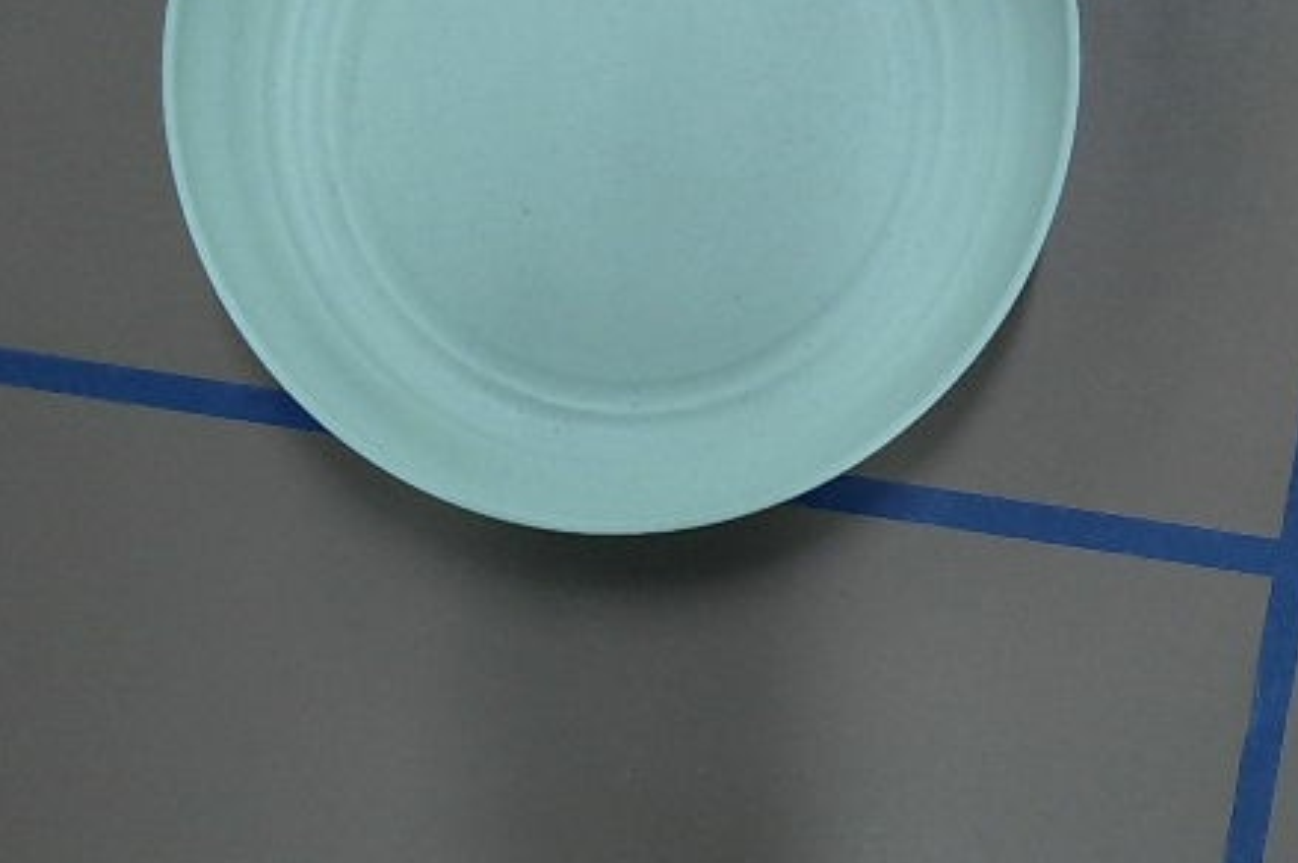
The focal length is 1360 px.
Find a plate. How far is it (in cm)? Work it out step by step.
Location: (619, 161)
Edge pixels: (175, 177), (1062, 177)
Span in pixels = 1062 - 175 = 887 px
Actual span ≈ 22.2 cm
Distance = focal length · actual span / span in pixels = 1360 · 22.2 / 887 = 34.0 cm
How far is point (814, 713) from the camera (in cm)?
37.3
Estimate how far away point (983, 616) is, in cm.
36.9
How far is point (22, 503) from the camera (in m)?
0.38
